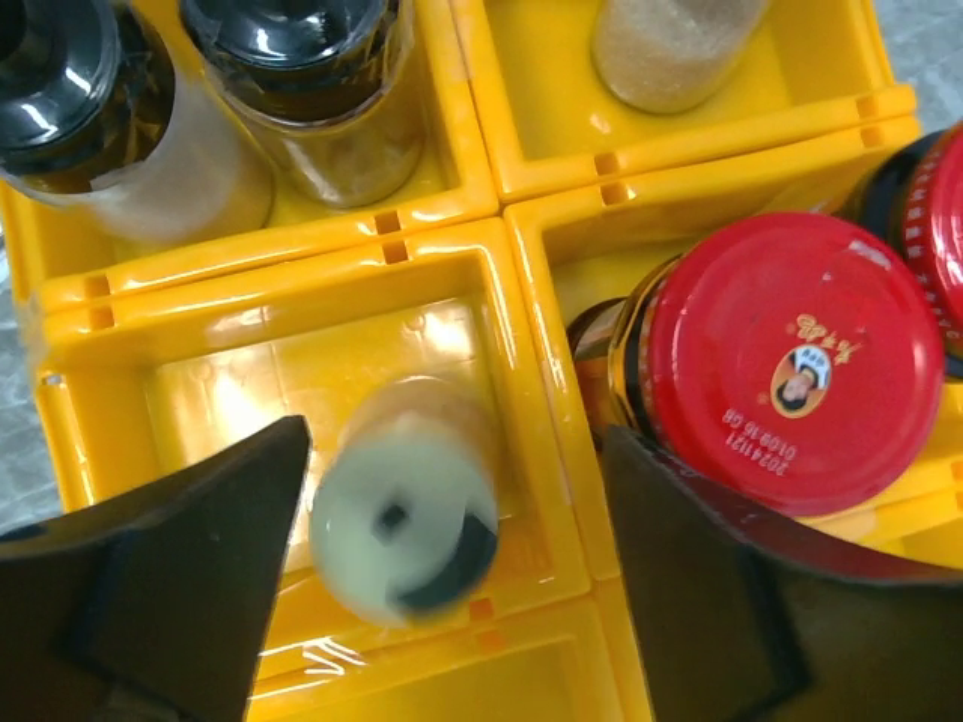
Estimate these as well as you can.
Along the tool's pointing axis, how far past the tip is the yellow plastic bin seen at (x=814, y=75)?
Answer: About 17.4 centimetres.
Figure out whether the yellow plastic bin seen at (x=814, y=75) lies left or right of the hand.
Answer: From what I can see, right.
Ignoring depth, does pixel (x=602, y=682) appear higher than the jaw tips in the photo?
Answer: No.
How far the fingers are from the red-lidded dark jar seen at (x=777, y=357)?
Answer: 7.6 centimetres, roughly.
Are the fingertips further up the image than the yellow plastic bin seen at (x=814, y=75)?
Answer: No.
